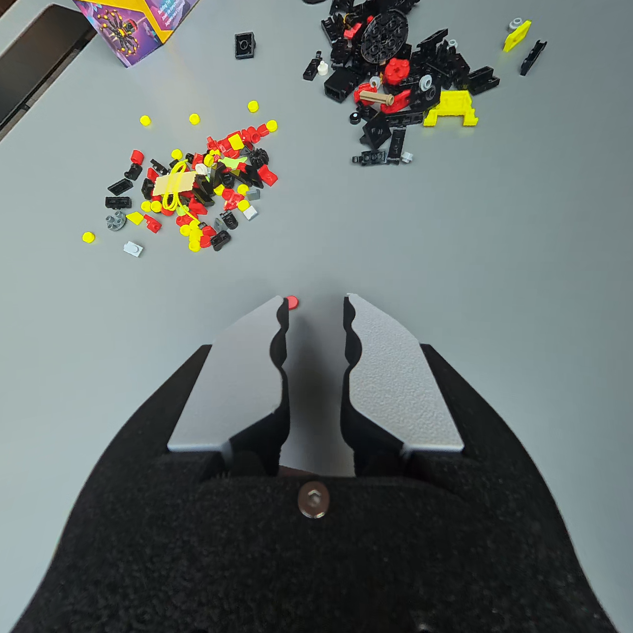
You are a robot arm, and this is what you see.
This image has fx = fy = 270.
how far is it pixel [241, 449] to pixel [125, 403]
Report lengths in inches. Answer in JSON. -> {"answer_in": 5.7}
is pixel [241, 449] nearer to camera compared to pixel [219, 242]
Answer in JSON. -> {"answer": true}
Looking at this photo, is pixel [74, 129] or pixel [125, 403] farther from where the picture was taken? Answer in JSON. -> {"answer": "pixel [74, 129]"}
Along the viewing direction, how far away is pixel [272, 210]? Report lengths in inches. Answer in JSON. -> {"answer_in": 7.1}
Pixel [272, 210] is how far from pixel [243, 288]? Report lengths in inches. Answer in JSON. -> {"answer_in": 2.3}
